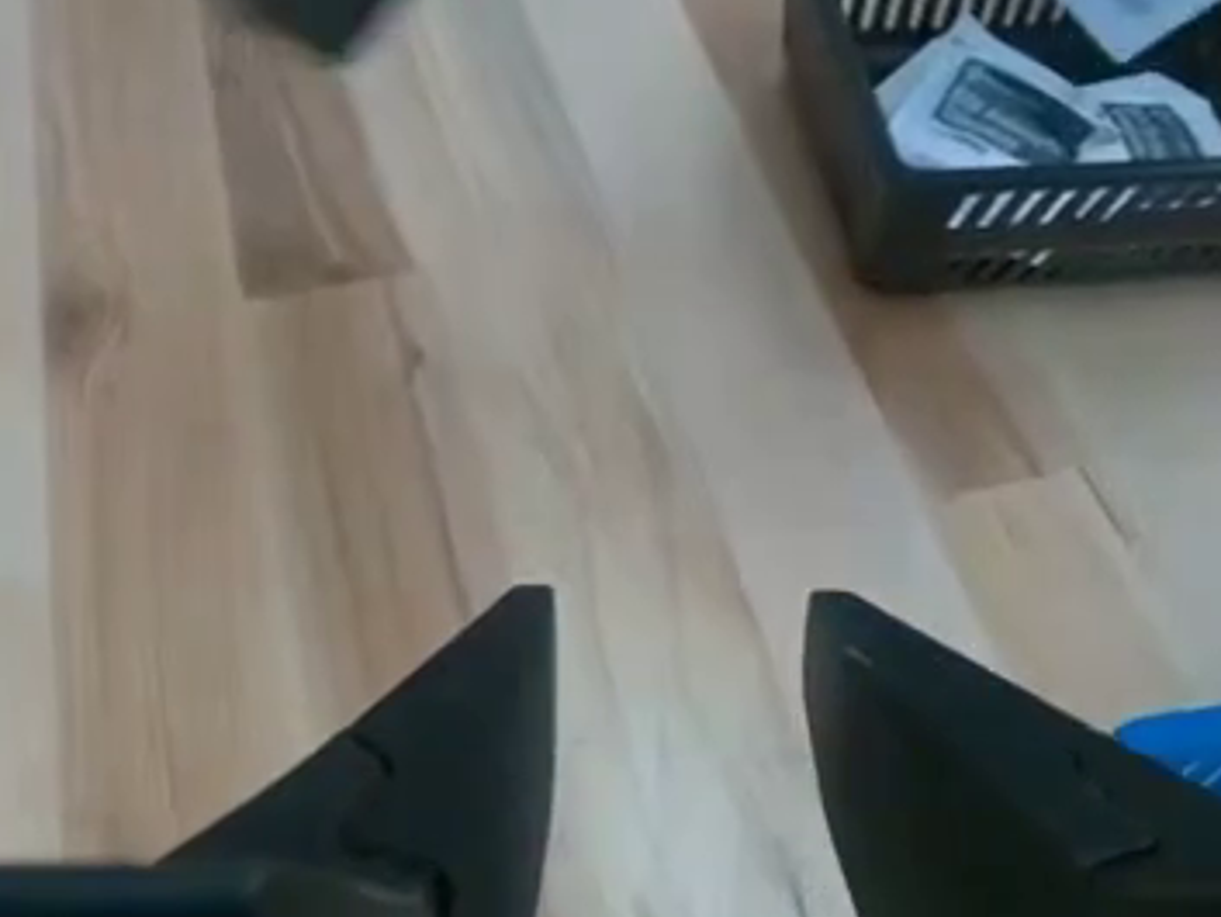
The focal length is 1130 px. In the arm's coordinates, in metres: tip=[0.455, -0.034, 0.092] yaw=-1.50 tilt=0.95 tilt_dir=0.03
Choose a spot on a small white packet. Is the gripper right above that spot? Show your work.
Small white packet: pixel (1153, 119)
Where the gripper would land: (604, 866)
Error right in the image ≈ 0.145 m
Error up in the image ≈ 0.184 m
Image right, in the arm's axes = (cos(yaw), sin(yaw)) = (cos(-1.50), sin(-1.50)) = (0.071, -0.997)
Image up, in the arm's axes = (-sin(yaw), cos(yaw)) = (0.997, 0.071)
Move = error right × image right + error up × image up = 0.145 × (0.071, -0.997) + 0.184 × (0.997, 0.071) = (0.194, -0.132) m
Goal = tip + move = (0.455, -0.034) + (0.194, -0.132) = (0.649, -0.166) m
Distance to move = √(0.194² + (-0.132)²) = 0.235 m
Lined up (within 0.02 m)? 0.235 ≥ 0.02, so no
